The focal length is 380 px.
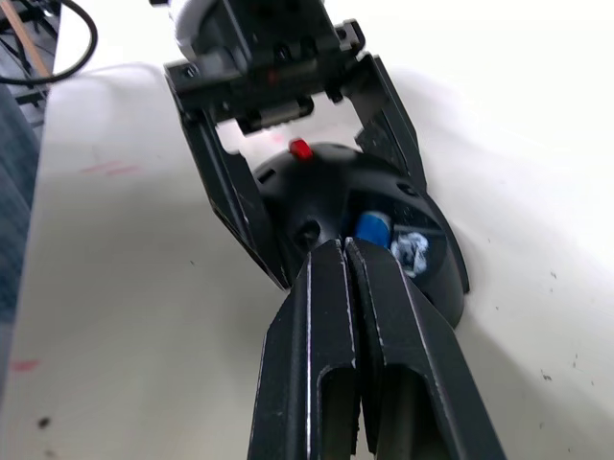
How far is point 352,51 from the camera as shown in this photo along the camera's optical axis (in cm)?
15.7

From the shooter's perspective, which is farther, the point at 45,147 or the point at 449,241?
the point at 45,147

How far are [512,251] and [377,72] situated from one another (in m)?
0.09

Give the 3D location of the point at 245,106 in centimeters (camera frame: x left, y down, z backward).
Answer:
(2.5, -4.6, -15.4)

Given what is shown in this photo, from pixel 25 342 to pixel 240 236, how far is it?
3.59 inches

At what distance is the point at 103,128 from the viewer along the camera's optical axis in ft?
0.82

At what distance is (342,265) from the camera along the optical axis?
0.08 meters

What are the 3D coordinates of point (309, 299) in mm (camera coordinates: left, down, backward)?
(0, 14, -67)

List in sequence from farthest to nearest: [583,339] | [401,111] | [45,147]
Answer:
[45,147] → [401,111] → [583,339]

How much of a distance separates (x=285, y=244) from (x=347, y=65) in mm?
87

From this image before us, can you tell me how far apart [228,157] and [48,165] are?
158 mm

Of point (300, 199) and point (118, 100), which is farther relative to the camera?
point (118, 100)

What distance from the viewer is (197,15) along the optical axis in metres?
0.15

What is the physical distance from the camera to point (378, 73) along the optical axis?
0.16m

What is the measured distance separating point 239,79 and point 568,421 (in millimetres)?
148

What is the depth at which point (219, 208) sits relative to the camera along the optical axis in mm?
129

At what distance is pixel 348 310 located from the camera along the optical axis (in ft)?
0.21

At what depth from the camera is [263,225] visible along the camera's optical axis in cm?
13.0

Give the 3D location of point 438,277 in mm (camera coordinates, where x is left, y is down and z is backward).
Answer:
(-42, 18, -119)

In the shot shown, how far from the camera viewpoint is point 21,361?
0.13m

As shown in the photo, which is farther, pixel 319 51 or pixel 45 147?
pixel 45 147

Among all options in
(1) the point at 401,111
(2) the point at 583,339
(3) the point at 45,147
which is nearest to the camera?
(2) the point at 583,339

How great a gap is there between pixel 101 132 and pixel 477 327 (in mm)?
244
